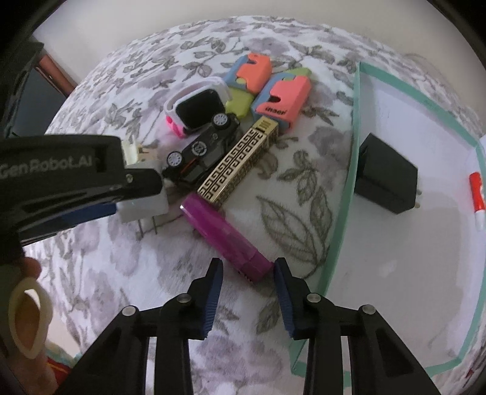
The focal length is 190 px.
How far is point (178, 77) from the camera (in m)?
0.195
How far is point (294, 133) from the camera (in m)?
0.147
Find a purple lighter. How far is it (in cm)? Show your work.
Location: (240, 252)
Opposite edges: (184, 200), (264, 275)
Size in pixels = sqrt((264 - 184)^2 + (275 - 200)^2) = 110 px
Actual size ≈ 7.4 cm
Distance from the camera = focal length * actual size / size in pixels = 190 * 7.4 / 110 = 12.8 cm
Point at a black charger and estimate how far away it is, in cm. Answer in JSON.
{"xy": [387, 177], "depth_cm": 9.5}
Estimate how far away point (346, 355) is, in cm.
9.6
